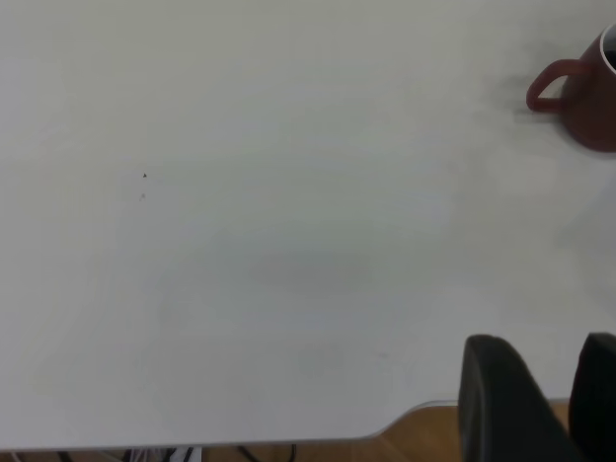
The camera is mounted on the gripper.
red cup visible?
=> Yes.
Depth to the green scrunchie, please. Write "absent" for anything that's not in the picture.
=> absent
